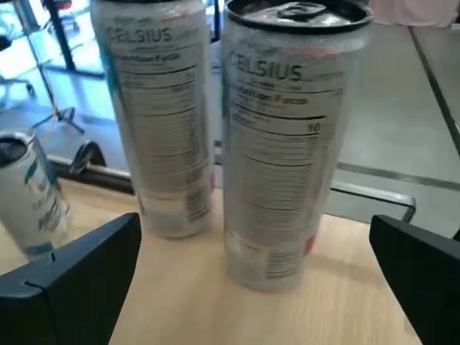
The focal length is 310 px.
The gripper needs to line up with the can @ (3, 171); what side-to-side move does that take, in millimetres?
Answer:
221 millimetres left
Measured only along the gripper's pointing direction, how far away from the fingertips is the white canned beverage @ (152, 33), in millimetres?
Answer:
53 millimetres
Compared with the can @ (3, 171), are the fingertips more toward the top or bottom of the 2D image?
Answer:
bottom
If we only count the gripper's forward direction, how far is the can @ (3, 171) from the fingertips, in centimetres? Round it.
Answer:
17 centimetres
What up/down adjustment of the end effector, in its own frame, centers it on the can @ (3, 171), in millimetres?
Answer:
41 millimetres down
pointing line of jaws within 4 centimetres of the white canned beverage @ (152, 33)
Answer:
nope
